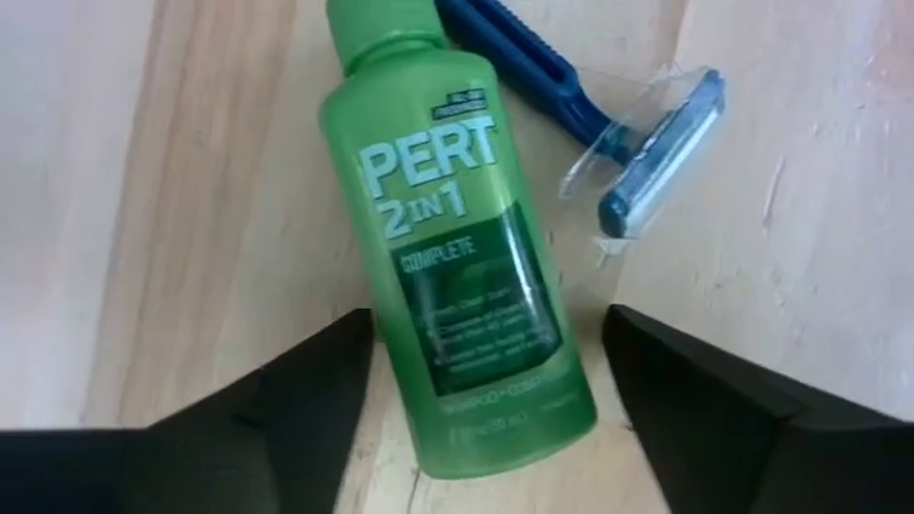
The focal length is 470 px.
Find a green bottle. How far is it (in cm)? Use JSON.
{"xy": [477, 336], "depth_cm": 7.9}
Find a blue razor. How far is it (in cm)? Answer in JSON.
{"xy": [483, 26], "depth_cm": 10.0}
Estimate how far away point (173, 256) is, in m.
0.108
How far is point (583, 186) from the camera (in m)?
0.104
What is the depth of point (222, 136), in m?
0.107
